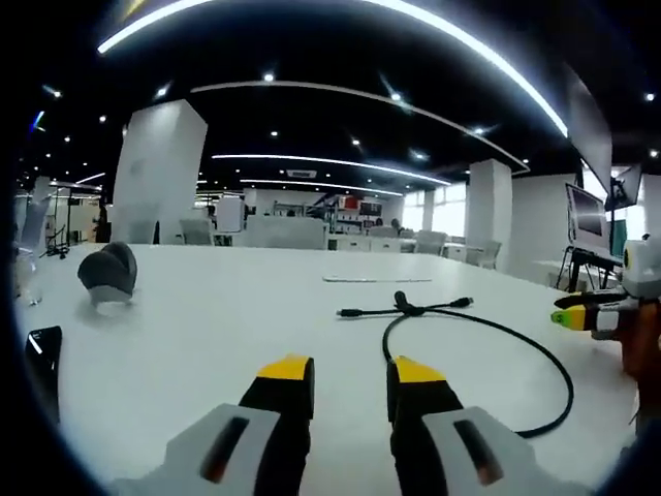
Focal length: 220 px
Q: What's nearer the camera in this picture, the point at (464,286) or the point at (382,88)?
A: the point at (464,286)
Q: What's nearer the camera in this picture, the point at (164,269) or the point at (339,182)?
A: the point at (164,269)
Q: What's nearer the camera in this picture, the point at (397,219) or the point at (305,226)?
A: the point at (305,226)
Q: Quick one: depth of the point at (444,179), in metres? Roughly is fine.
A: 5.3m
